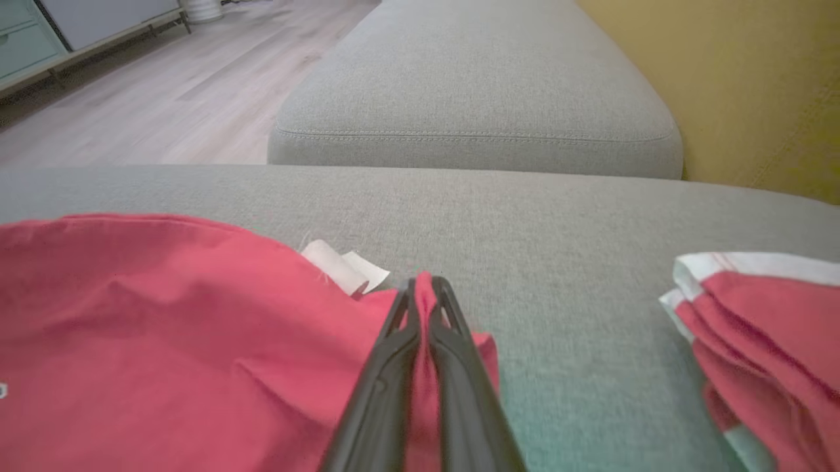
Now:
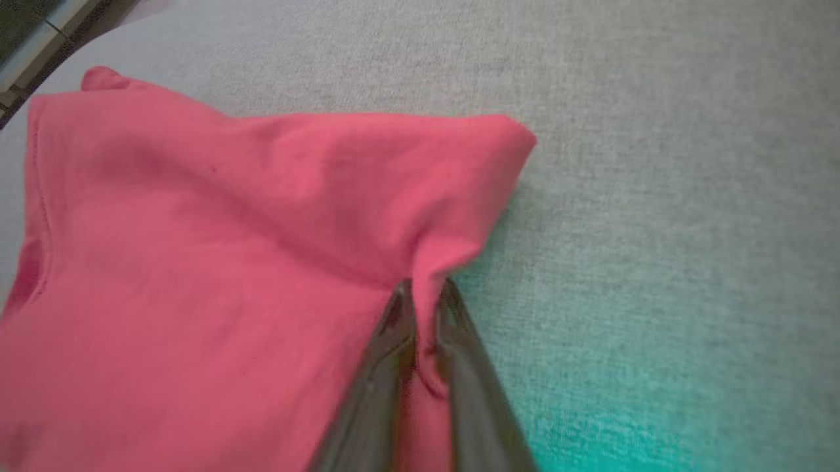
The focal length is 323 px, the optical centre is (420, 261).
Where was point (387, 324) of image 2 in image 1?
moved
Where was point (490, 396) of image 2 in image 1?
on the gripper
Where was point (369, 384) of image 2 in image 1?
on the gripper
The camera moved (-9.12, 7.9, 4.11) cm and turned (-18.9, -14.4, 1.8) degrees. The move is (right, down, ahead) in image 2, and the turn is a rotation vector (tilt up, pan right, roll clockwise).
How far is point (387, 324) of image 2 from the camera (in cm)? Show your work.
Same point in image 1: it moved, so can't triangulate
Depth by eye ≈ 8.2 cm
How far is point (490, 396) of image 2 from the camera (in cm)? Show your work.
Same point in image 1: it moves with the camera, so can't triangulate
Depth by eye ≈ 6.2 cm
